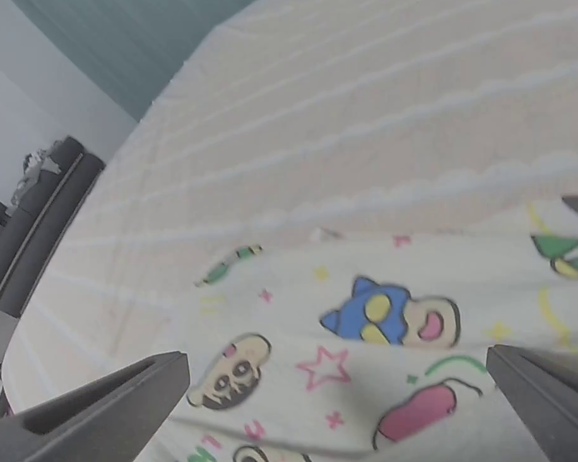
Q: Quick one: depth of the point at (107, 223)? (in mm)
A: 558mm
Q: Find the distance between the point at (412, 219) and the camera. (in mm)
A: 181mm
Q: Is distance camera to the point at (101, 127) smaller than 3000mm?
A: yes
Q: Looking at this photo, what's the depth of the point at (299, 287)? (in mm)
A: 162mm
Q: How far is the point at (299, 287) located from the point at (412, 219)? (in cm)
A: 7.7cm
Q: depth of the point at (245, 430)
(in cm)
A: 13.8cm
